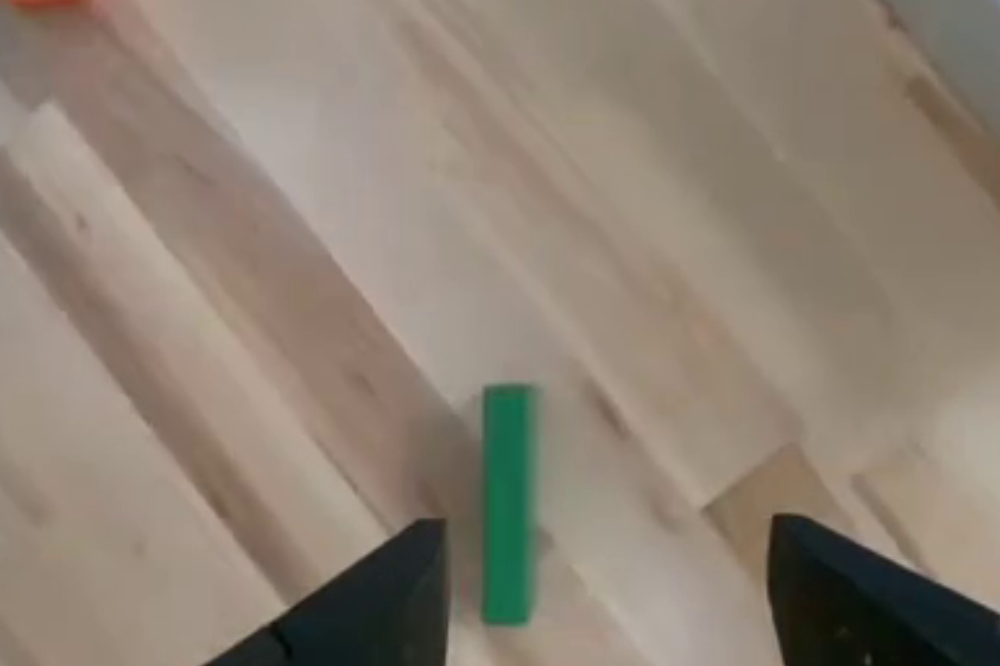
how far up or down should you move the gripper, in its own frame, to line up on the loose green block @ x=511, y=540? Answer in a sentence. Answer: For the arm to point straight at the loose green block @ x=511, y=540, its up/down shift in the gripper frame is 7.8 cm down.
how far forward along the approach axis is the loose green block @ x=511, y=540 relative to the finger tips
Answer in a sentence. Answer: Moving straight along its axis, the tool tip reaches the level of the loose green block @ x=511, y=540 after 14.1 cm.
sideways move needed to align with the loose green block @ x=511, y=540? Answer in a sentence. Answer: The off-center distance of the loose green block @ x=511, y=540 from the gripper centerline is 2.0 cm left.
